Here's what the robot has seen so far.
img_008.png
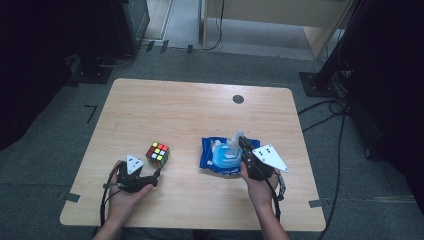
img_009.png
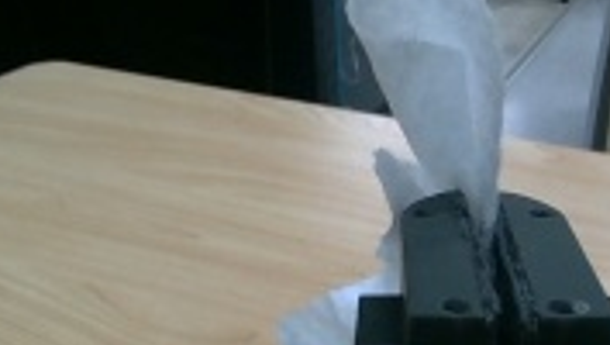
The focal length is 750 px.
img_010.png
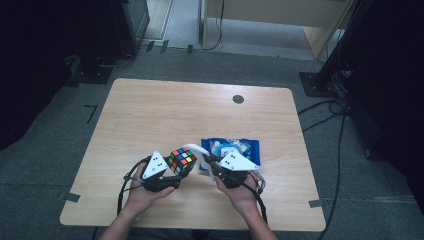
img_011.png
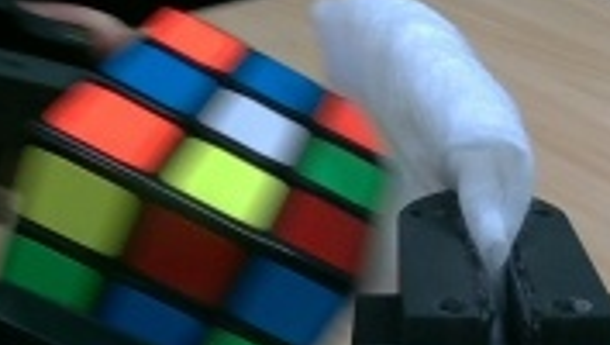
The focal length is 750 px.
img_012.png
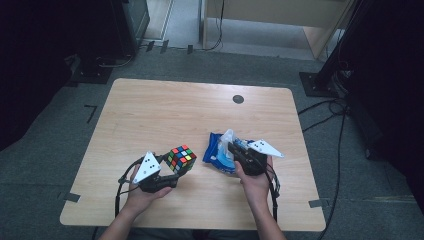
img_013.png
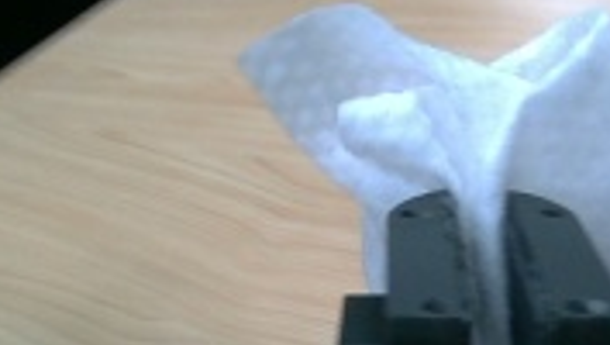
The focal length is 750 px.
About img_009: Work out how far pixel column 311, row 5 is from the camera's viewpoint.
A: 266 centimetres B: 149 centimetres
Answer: B
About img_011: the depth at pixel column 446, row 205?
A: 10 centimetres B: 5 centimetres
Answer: A
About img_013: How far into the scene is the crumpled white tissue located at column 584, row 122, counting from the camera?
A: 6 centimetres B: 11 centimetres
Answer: B
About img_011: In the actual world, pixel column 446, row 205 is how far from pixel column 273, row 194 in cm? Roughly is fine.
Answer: 4 centimetres.
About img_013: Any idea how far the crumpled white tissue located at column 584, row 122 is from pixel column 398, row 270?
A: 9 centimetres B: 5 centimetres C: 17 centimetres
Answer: B
